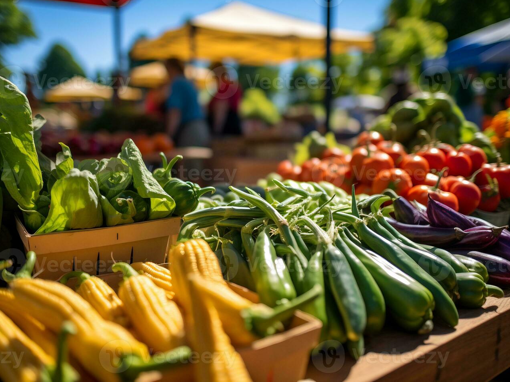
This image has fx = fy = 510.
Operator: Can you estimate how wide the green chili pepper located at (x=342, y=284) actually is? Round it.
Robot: The green chili pepper located at (x=342, y=284): about 3 cm.
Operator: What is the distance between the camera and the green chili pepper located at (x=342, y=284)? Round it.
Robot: I'd estimate 65 cm.
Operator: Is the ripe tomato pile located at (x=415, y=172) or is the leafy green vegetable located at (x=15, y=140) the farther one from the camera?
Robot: Looks like the ripe tomato pile.
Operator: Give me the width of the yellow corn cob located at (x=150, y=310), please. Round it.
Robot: Roughly 5 cm.
